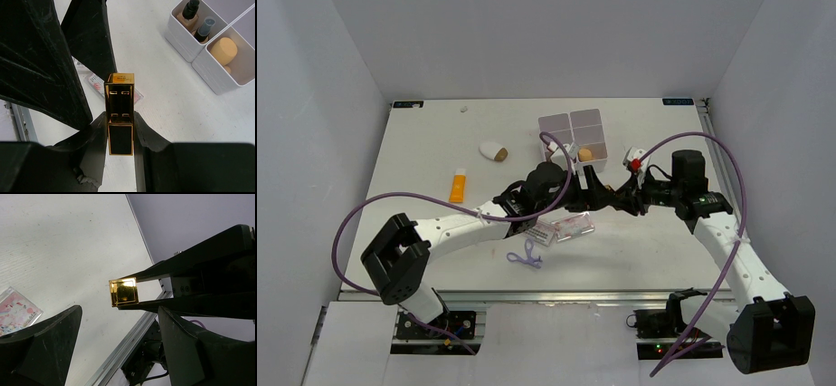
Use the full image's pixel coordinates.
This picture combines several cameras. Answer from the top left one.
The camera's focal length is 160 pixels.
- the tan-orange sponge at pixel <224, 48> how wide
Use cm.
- 4.0 cm
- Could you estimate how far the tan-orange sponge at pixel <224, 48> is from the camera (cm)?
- 26.3 cm
